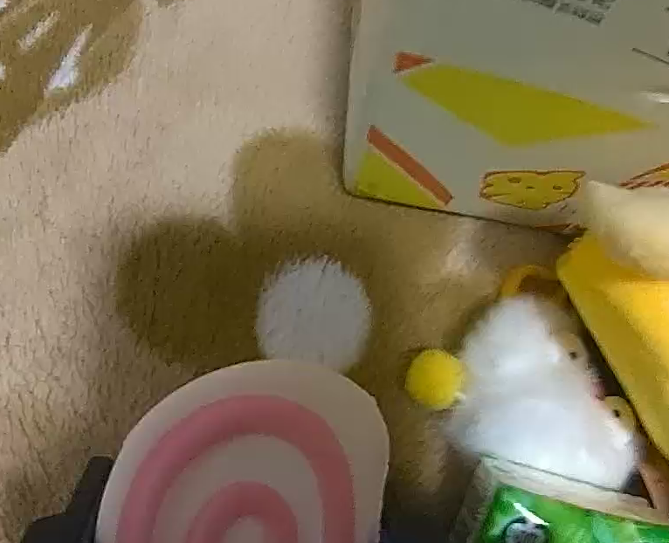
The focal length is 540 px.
[request] What is the distance between the spot at pixel x=122, y=340 and the spot at pixel x=547, y=431, measured point to point in centimeters?
[reply] 11.4 centimetres.
[request] What is the distance between the spot at pixel x=433, y=195 and the spot at pixel x=151, y=305, measured point to point in centimeters?
[reply] 8.6 centimetres.
[request] What is the distance between the spot at pixel x=339, y=292 and the spot at pixel x=32, y=383, measured point to point in centimeters?
[reply] 9.1 centimetres.
[request] What depth does the camera see the spot at pixel x=151, y=305 at in centimeters?
[reply] 14.3 centimetres.
[request] Can you tell how far the spot at pixel x=547, y=431 is from the camera in centimeters?
[reply] 12.2 centimetres.
[request] am i right that the spot at pixel x=433, y=195 is further from camera than the spot at pixel x=32, y=383
(yes/no)
[reply] Yes.
[request] does the spot at pixel x=339, y=292 sit closer to the lens than the spot at pixel x=378, y=531 does
(yes/no)
[reply] No.
[request] If I'm looking through this camera, how far away is the spot at pixel x=122, y=340 in centimeters?
[reply] 13.8 centimetres.
